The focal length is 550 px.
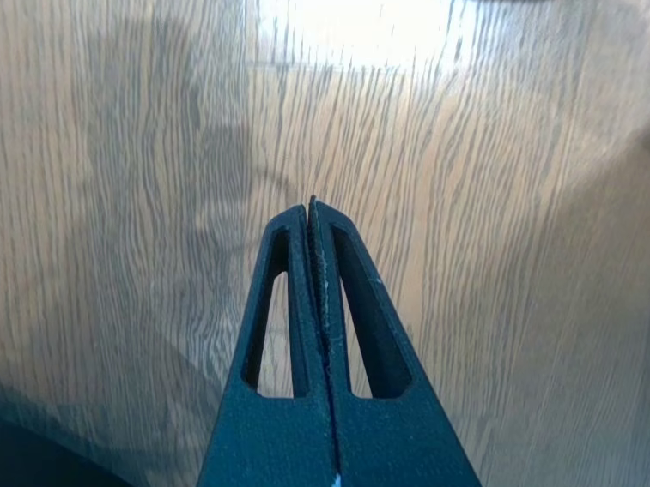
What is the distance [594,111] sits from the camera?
1.488 feet

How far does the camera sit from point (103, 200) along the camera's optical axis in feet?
1.418

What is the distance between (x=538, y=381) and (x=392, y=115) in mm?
286

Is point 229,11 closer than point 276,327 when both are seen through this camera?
Yes

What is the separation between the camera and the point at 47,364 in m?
0.478

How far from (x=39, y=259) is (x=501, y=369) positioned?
42.3 centimetres

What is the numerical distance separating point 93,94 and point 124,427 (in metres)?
0.311

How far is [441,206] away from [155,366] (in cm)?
28.9

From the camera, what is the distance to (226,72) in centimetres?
41.0

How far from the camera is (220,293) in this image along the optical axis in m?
0.471

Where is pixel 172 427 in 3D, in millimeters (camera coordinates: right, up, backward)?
(-148, -177, -514)

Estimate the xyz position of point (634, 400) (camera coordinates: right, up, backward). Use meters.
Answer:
(0.288, -0.148, -0.549)

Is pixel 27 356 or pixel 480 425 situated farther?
pixel 480 425

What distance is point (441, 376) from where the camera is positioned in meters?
0.519

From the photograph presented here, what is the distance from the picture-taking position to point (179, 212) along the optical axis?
0.443m

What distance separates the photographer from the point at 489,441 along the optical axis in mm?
551

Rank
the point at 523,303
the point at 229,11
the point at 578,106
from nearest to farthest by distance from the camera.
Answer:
the point at 229,11
the point at 578,106
the point at 523,303

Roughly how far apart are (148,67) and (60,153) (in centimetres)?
9.9

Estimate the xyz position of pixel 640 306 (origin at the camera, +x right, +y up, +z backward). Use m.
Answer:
(0.275, -0.056, -0.515)

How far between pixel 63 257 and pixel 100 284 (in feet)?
0.125

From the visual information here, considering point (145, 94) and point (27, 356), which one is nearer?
point (145, 94)

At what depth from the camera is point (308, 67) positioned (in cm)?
41.6

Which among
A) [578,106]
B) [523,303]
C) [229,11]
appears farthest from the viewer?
[523,303]
